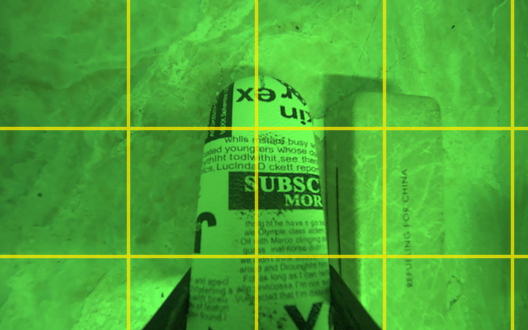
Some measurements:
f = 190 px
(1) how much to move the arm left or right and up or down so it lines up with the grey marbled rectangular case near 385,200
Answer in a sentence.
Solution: Slide 0.077 meters to the right and 0.021 meters up.
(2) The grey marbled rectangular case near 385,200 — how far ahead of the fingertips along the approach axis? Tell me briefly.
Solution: 0.031 meters or so.
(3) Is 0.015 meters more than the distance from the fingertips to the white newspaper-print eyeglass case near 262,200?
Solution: no
